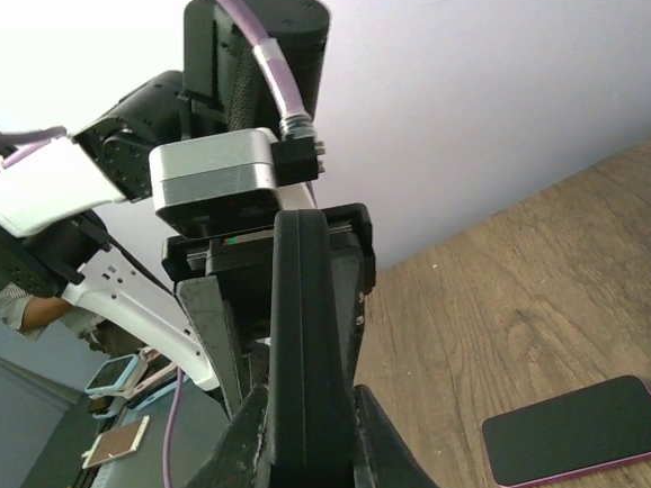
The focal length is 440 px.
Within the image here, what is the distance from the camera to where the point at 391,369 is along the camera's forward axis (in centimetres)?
57.3

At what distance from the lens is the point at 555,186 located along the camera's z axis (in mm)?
651

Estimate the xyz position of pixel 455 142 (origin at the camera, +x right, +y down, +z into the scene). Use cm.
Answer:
(20.3, -15.9, 69.5)

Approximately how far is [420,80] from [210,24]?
19.33 inches

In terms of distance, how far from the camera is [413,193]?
2.439 ft

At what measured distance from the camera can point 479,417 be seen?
451mm

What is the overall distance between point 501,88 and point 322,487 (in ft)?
2.27

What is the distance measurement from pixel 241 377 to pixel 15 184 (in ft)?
0.99

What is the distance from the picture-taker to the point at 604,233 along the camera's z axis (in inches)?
21.09

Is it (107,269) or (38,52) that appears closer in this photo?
(107,269)

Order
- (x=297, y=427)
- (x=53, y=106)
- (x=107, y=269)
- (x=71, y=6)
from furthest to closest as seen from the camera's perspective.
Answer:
(x=53, y=106) → (x=71, y=6) → (x=107, y=269) → (x=297, y=427)

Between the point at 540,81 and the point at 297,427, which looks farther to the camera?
the point at 540,81

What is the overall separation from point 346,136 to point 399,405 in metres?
0.40

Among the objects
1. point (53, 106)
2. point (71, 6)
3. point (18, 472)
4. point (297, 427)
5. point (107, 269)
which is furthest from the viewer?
point (18, 472)

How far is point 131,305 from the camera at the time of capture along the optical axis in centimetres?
46.1

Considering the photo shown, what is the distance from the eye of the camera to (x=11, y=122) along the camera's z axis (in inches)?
26.92

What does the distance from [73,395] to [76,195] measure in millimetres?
3463

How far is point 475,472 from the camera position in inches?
16.26

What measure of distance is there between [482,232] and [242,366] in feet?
1.82

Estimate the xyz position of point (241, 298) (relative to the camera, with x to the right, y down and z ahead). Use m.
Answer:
(-0.041, 0.027, 0.213)

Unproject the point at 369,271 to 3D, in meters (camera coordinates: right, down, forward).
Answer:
(0.024, 0.015, 0.236)

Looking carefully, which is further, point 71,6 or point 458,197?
point 458,197

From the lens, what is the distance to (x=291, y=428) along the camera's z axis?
6.7 centimetres
